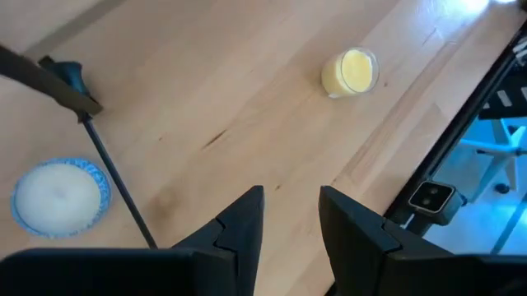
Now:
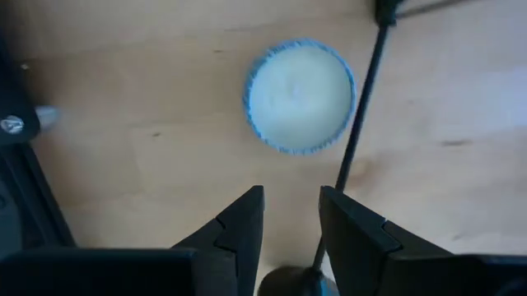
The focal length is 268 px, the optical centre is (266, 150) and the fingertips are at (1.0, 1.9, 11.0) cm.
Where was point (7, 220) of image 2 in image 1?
out of view
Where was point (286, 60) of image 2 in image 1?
[37, 179]
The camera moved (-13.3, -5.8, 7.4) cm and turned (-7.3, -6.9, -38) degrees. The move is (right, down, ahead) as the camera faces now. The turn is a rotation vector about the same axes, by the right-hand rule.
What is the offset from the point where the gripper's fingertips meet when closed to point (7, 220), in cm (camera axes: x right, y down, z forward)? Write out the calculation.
Same point in image 1: out of view, so can't triangulate
Depth ≈ 15.1 cm
Right of the camera = (x − centre x) × depth ÷ focal length = (7 − 266) × 15.1 ÷ 268 = -14.6 cm
Down from the camera = (y − centre y) × depth ÷ focal length = (220 − 150) × 15.1 ÷ 268 = 3.9 cm
Offset = (right, down, depth) − fingertips = (-14.6, 3.9, 15.1) − (1.0, 1.9, 11.0) = (-15.6, 2.0, 4.1) cm
Between the fingers? no
